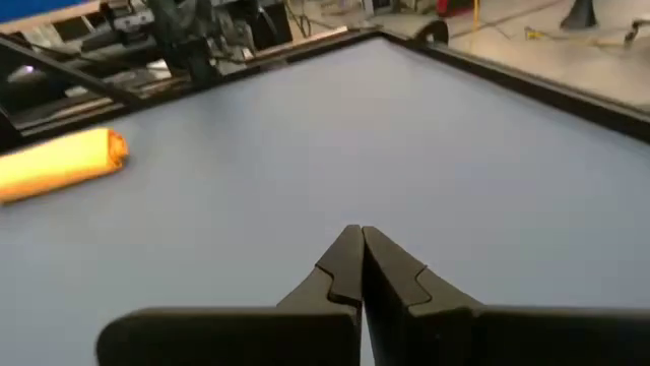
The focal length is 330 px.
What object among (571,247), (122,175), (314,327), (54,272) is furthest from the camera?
(122,175)

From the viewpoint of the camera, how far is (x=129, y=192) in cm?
40.6

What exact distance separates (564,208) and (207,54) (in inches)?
24.55

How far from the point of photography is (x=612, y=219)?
0.225 meters

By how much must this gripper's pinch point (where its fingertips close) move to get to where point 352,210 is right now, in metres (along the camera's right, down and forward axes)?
(0.015, 0.005, 0.184)

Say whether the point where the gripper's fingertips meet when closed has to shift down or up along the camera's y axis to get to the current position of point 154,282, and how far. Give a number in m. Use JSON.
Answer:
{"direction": "down", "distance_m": 0.063}

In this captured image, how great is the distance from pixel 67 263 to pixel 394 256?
0.363 meters

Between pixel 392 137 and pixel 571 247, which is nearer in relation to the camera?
pixel 571 247

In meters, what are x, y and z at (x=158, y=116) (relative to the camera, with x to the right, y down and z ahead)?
(-0.309, -0.126, 0.610)

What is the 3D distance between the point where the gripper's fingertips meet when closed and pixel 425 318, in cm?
5.6

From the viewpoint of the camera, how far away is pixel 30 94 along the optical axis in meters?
0.891

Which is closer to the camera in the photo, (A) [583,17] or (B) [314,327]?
(B) [314,327]

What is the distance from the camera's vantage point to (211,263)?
0.910ft

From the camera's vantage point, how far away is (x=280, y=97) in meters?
0.563

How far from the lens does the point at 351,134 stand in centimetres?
41.2

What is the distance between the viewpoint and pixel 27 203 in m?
0.434

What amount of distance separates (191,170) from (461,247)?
334 millimetres

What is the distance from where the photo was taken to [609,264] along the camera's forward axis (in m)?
0.198

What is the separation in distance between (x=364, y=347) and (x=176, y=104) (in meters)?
0.609

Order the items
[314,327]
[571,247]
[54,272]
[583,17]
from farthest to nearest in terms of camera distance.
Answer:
[583,17]
[54,272]
[571,247]
[314,327]

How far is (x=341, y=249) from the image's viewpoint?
0.277 ft

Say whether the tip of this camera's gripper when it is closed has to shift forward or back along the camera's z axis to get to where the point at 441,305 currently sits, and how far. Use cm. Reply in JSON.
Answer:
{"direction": "back", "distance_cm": 5.1}

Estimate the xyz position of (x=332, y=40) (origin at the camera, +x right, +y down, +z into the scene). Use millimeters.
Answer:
(18, -319, 727)

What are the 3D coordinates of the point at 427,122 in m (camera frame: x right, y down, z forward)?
(0.123, -0.074, 0.396)

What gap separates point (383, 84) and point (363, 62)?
0.135m

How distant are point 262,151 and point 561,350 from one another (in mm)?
405

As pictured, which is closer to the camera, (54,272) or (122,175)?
(54,272)
